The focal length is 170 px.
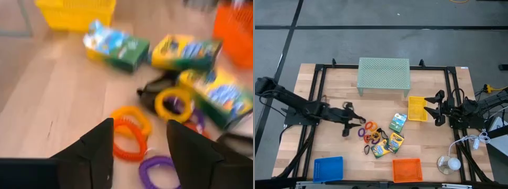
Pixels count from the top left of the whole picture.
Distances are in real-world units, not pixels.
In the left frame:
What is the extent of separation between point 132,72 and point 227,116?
0.20 metres

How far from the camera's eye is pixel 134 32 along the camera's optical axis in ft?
1.69

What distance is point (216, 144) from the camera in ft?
0.24

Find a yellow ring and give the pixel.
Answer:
(174, 102)

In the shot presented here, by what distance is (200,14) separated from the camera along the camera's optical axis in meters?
0.63

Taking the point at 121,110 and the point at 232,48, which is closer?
the point at 121,110

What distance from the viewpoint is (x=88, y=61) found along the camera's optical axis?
0.39 m

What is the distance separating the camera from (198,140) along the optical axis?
0.250ft

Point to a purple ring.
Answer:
[160, 170]

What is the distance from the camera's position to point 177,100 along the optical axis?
305mm

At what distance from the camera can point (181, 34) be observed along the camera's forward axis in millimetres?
526

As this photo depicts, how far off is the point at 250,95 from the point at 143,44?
0.765 ft

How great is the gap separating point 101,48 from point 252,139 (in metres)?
0.32

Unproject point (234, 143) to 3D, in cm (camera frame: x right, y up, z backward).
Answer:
(16.6, -7.5, -26.2)

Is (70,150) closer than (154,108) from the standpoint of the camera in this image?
Yes

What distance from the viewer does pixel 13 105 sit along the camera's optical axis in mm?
296

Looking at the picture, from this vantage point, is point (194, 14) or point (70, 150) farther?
point (194, 14)

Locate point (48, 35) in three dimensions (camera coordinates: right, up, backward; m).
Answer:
(-0.208, 0.159, -0.451)

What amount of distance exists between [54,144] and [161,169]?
6.40 inches
